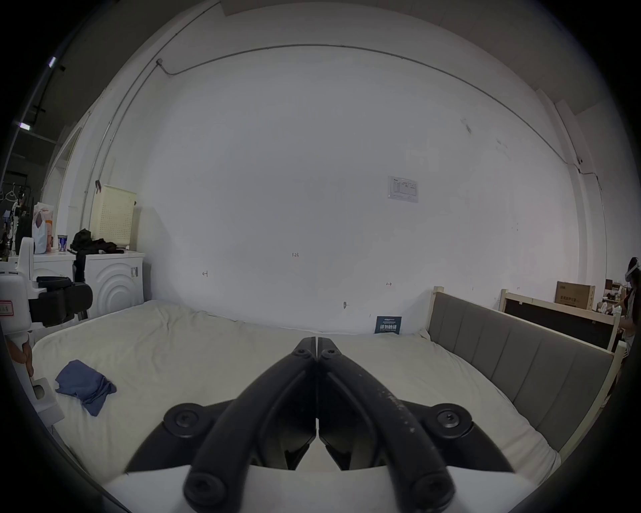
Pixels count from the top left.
Judging from the image, how far is the point at 449,279 from the point at 383,206 in inches? -> The direct distance between the point at 449,279 and the point at 383,206 works out to 28.3 inches.
What is the depth value of the point at 179,134 in inches? -> By my estimate, the point at 179,134 is 45.7 inches from the camera.
how far apart the point at 435,296 and the point at 433,132
(in inches) -> Going straight from the point at 435,296 to the point at 433,132 covers 50.7 inches.
Between the point at 481,325 and the point at 209,300, what's the distance in inches? -> The distance from the point at 481,325 to the point at 209,300 is 63.1 inches.
